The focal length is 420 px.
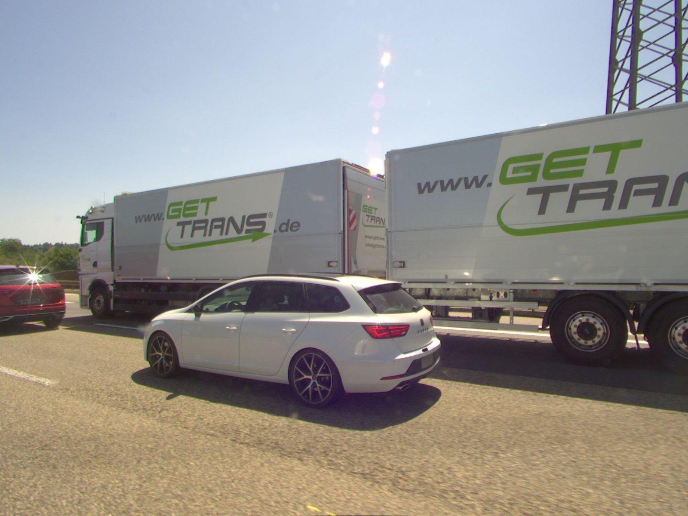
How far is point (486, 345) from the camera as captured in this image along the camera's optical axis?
27.0ft

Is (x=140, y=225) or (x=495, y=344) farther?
(x=140, y=225)

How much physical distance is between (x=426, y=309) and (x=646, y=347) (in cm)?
546

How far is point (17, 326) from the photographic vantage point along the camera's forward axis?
1167 cm

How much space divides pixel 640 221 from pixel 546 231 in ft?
4.03

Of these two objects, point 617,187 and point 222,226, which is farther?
point 222,226

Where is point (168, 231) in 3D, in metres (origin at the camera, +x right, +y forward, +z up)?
(-4.73, 11.55, 0.67)

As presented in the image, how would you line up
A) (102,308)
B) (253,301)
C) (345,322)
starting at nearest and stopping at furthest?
(345,322)
(253,301)
(102,308)

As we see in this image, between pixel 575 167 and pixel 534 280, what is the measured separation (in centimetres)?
179

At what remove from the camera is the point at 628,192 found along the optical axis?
5971mm

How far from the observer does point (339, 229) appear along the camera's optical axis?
28.4ft

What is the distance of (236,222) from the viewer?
10.3m

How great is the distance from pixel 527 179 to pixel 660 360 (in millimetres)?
3574

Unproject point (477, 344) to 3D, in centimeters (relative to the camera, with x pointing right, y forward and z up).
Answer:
(251, 783, -155)

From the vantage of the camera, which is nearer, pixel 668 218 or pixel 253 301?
pixel 253 301

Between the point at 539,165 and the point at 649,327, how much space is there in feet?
9.34

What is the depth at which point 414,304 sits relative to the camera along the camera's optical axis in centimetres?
507

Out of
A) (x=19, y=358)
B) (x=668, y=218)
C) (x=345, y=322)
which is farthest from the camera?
(x=19, y=358)

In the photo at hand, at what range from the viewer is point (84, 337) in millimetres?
9528

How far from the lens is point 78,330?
425 inches

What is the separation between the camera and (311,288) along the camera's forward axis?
5008 mm

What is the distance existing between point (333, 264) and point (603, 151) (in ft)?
16.3

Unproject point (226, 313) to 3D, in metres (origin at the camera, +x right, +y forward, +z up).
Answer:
(-1.49, 5.43, -0.68)
